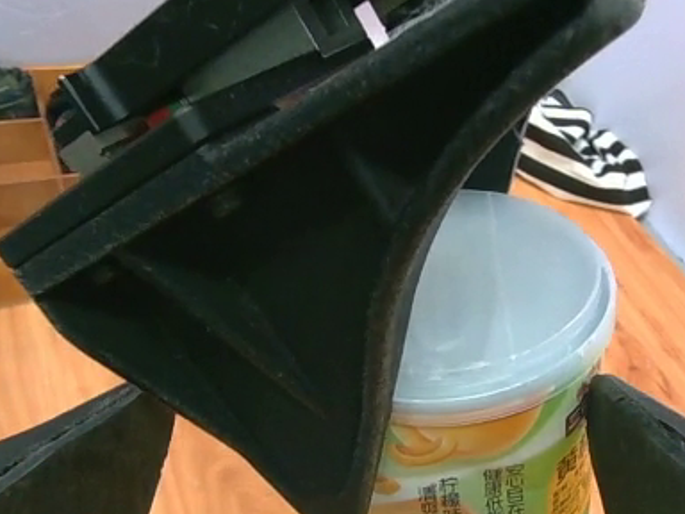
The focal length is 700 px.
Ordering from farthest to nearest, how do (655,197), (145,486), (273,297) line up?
(655,197) > (145,486) > (273,297)

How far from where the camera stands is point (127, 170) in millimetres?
98

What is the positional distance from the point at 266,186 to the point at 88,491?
0.189 ft

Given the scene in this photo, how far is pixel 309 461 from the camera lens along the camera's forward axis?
0.442ft

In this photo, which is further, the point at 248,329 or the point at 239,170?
the point at 248,329

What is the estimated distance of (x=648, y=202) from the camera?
0.821 metres

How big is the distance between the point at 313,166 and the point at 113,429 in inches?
2.41

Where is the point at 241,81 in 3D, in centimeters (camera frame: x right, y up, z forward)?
(-1.5, 2.6, 10.8)

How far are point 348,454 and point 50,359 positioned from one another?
18.54 inches

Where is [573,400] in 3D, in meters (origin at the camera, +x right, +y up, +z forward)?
(0.047, -0.029, 0.135)

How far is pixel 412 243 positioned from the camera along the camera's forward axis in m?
0.094

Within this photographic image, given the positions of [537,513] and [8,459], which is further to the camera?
[537,513]

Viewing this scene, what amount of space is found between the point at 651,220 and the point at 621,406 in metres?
0.772

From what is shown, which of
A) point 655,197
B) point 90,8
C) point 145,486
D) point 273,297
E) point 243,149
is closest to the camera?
point 243,149

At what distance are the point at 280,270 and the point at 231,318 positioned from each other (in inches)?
0.49

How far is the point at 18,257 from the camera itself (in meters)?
0.113

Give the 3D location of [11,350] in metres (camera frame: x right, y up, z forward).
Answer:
(-0.249, -0.072, 0.543)

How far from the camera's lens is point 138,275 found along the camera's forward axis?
0.364 feet

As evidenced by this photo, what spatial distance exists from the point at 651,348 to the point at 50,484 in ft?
2.145

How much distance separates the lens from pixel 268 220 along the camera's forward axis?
107 mm

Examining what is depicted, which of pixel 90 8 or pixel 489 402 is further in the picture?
pixel 90 8

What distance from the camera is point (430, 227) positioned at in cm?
9.4

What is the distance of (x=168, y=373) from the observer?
0.128m
